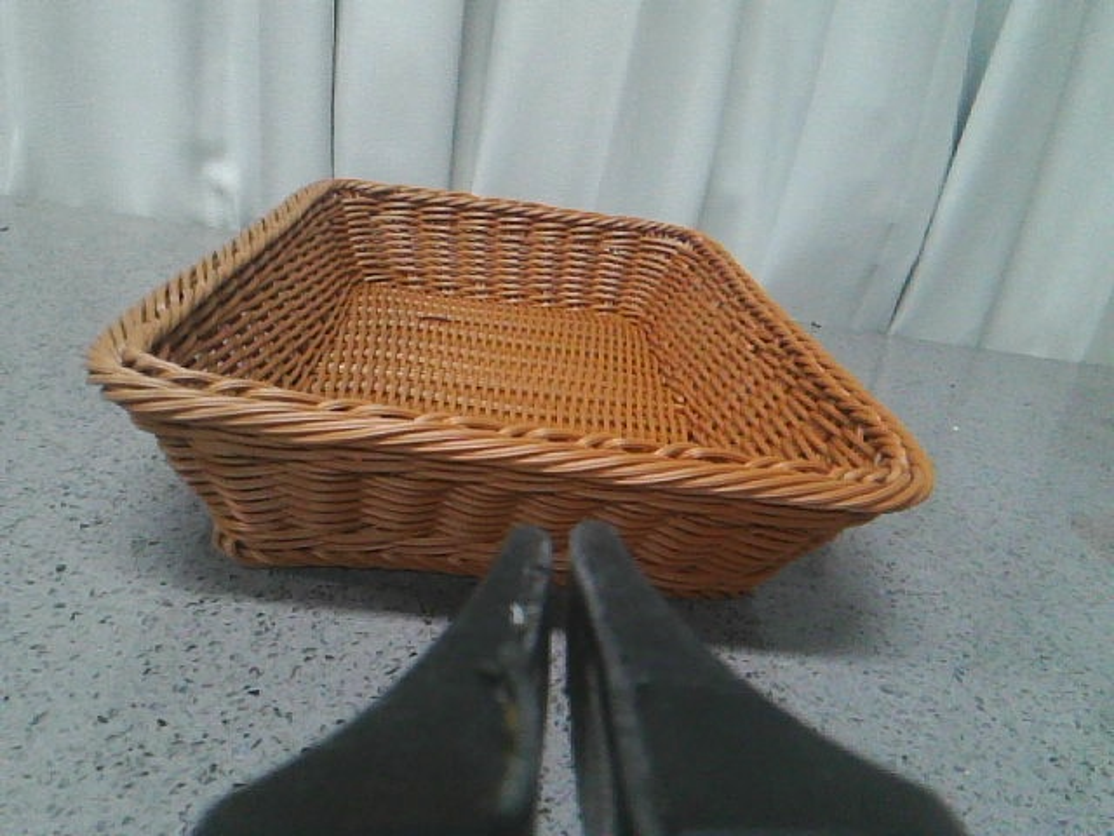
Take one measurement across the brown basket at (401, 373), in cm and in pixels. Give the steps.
Real size ≈ 23.7 cm
Opposite edges: (89, 357), (889, 414)
Size in pixels = sqrt((889 - 89)^2 + (414 - 357)^2) = 802 px
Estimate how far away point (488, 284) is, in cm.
51.4
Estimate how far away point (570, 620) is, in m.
0.102
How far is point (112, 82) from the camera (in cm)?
56.9
